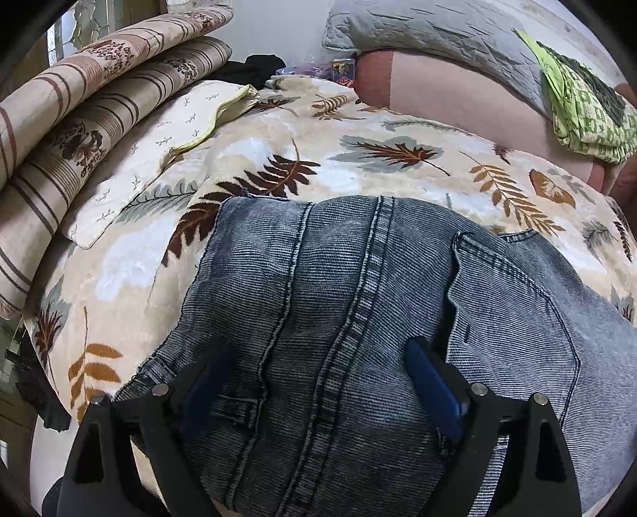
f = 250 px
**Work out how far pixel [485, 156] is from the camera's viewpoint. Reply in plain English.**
I'd estimate 30 centimeters.

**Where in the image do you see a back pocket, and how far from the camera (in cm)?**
[513, 318], 10 centimeters

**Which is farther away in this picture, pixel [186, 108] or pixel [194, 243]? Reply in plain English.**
Farther: pixel [186, 108]

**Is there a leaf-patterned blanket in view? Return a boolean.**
true

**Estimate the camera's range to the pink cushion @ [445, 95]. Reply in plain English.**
About 39 centimeters from the camera.

